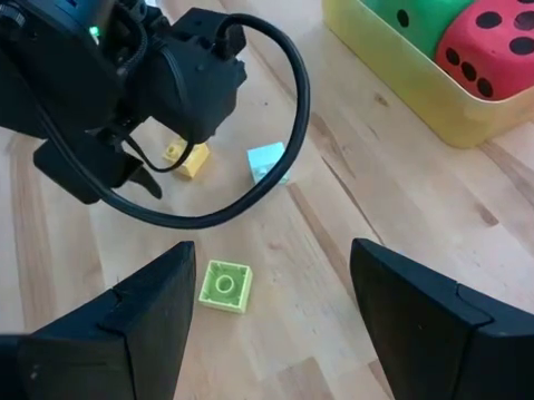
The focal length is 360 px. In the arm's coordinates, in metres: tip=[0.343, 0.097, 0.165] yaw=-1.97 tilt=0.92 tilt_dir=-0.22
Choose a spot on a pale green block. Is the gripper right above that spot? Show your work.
Pale green block: pixel (225, 285)
Going straight down, the gripper lands at: (319, 349)
Gap right in the picture: about -0.063 m
Gap up in the picture: about 0.045 m
Picture right, in the arm's axes = (cos(yaw), sin(yaw)) = (cos(-1.97), sin(-1.97)) = (-0.389, -0.921)
Picture up, in the arm's axes = (-sin(yaw), cos(yaw)) = (0.921, -0.389)
Move = gap right * picture right + gap up * picture up = -0.063 * (-0.389, -0.921) + 0.045 * (0.921, -0.389) = (0.066, 0.041) m
New position = tip + move = (0.343, 0.097) + (0.066, 0.041) = (0.409, 0.138) m
Length of the move = sqrt(0.066^2 + 0.041^2) = 0.078 m
Lined up (within 0.02 m)? 0.078 >= 0.02, so no
